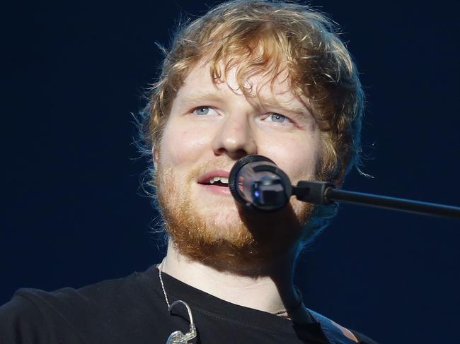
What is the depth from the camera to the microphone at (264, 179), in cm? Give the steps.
Opposite edges: (228, 185), (292, 185)
True span across the view ≈ 4.4 cm
Span in pixels = 292 − 228 = 64 px
Focal length ≈ 5670 px
Depth = focal length × true span / span in pixels = 5670 × 4.4 / 64 = 389.8 cm
